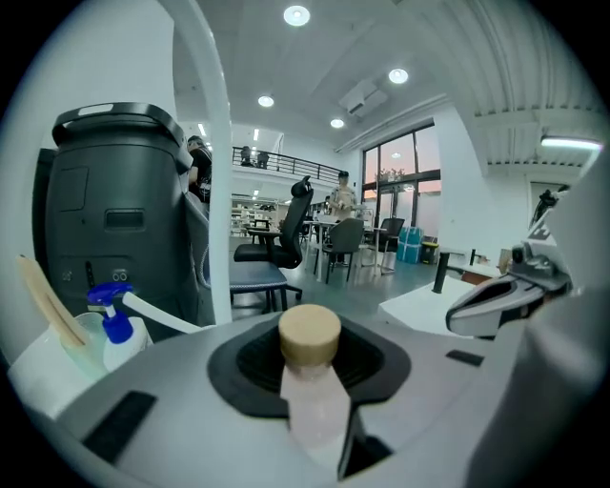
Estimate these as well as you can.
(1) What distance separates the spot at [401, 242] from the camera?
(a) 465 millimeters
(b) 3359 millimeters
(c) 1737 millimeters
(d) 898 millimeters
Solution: b
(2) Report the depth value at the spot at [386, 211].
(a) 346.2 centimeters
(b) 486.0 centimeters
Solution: b
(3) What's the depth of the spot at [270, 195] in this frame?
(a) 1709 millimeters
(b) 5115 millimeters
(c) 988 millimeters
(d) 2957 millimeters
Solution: b
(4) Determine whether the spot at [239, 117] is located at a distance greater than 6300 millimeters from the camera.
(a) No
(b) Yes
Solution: a
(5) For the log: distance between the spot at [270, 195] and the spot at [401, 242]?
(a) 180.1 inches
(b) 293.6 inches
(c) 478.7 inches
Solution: a
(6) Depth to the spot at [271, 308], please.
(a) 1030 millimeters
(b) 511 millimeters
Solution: a
